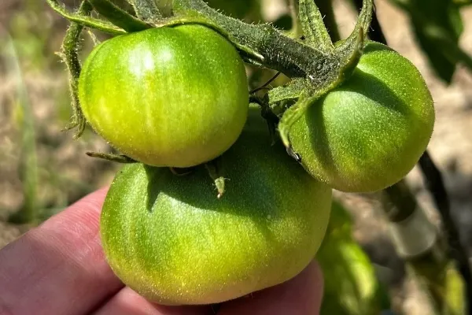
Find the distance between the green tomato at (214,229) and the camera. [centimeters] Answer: Roughly 21.6 cm.
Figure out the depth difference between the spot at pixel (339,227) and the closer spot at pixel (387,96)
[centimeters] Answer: Roughly 11.6 cm.
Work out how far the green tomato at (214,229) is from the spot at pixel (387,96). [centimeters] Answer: Roughly 4.9 cm.
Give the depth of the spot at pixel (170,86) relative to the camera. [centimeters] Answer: Roughly 19.4 cm.
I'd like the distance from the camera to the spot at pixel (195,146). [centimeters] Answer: Roughly 19.6 cm.
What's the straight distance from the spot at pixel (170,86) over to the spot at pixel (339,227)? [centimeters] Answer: Roughly 13.8 cm.
